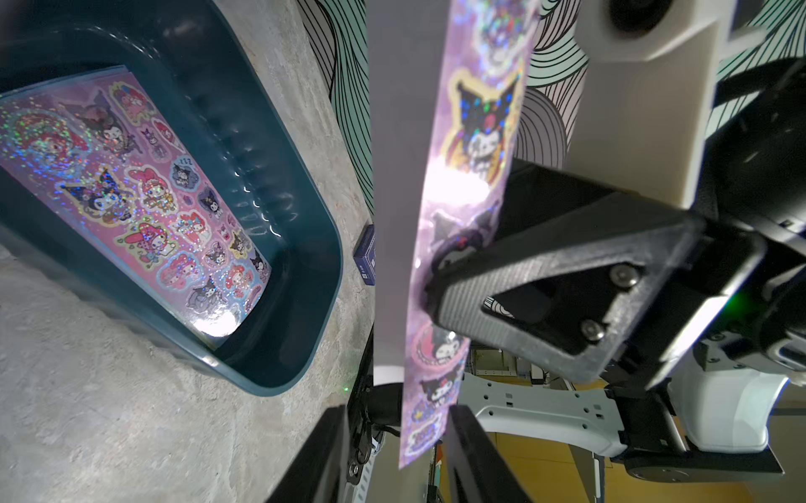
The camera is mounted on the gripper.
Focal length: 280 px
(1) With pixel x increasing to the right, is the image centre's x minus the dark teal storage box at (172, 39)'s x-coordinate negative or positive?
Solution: Positive.
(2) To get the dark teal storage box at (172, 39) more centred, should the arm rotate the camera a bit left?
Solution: Yes.
